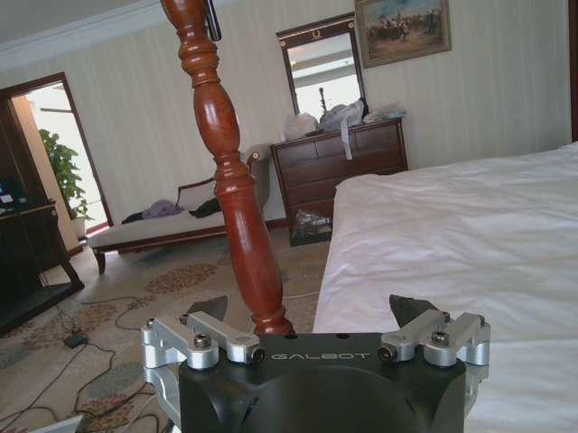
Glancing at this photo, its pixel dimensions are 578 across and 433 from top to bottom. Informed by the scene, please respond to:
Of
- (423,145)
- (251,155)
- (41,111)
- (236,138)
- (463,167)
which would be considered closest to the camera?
(236,138)

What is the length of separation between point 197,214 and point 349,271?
8.840ft

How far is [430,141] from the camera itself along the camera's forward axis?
11.472 ft

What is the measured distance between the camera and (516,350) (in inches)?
14.96

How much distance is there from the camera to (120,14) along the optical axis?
3584 millimetres

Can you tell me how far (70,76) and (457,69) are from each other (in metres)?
3.970

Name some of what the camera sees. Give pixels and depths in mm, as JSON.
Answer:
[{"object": "red-brown turned post", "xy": [235, 180], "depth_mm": 705}]

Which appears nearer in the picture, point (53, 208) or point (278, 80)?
point (53, 208)

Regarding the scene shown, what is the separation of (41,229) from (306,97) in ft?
8.948

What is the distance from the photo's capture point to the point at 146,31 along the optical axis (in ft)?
11.793

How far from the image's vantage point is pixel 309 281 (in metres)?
2.273

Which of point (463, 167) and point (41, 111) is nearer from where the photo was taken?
point (463, 167)

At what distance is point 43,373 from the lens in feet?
5.949

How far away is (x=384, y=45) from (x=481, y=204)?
9.588 ft

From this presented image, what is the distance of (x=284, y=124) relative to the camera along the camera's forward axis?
3.330 metres

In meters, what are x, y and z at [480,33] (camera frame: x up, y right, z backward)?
(1.708, 1.728, -3.214)

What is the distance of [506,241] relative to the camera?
669 mm

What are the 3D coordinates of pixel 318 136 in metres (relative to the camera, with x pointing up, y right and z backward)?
(0.748, 0.242, -3.149)
